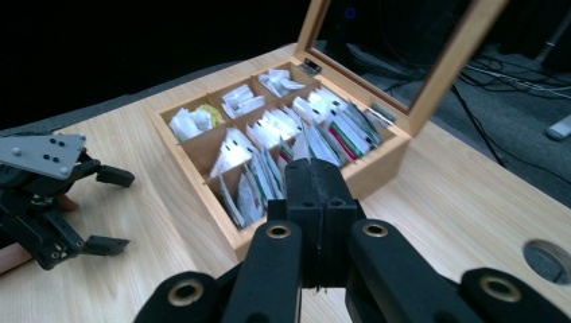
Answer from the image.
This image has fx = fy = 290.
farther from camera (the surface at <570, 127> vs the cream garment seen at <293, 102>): Can't see any cream garment
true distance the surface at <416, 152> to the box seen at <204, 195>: 299 mm
